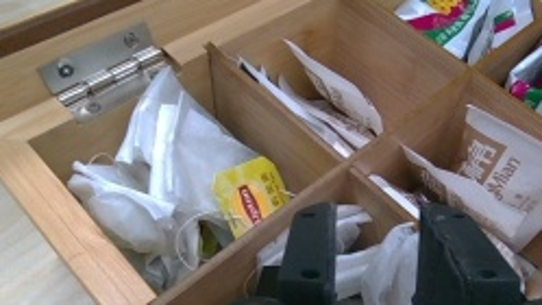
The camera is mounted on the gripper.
Question: With respect to the hinge at <103, 72>, what is the relative position of the yellow tag at <249, 186> along the camera's left/right, up/down and forward/back axes?
[1] left 0.050 metres, up 0.038 metres, back 0.001 metres [2] right 0.050 metres, up 0.038 metres, back 0.001 metres [3] right 0.050 metres, down 0.038 metres, back 0.001 metres [4] left 0.050 metres, down 0.038 metres, back 0.001 metres
Answer: 3

Question: Does the hinge measure under 0.009 metres across?
[1] No [2] Yes
Answer: 1

